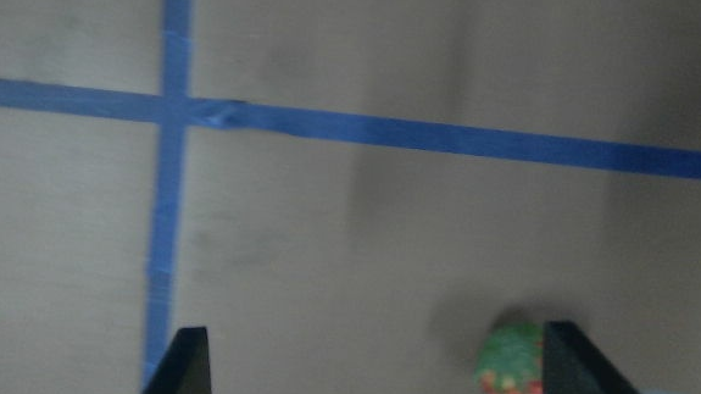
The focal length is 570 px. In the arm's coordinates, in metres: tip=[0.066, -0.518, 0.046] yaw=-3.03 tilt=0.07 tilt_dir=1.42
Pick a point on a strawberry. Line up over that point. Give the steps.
Strawberry: at (507, 372)
Where the gripper would land: (366, 268)
Offset right in the picture ≈ 0.048 m
Offset up in the picture ≈ -0.031 m
Picture right, in the arm's axes = (cos(yaw), sin(yaw)) = (cos(-3.03), sin(-3.03)) = (-0.994, -0.111)
Picture up, in the arm's axes = (-sin(yaw), cos(yaw)) = (0.111, -0.994)
Move = offset right × picture right + offset up × picture up = 0.048 × (-0.994, -0.111) + (-0.031) × (0.111, -0.994) = (-0.051, 0.025) m
Target = tip + move = (0.066, -0.518) + (-0.051, 0.025) = (0.015, -0.493) m
Length of the move = √((-0.051)² + 0.025²) = 0.057 m
Already lined up (within 0.02 m)? 0.057 ≥ 0.02, so no
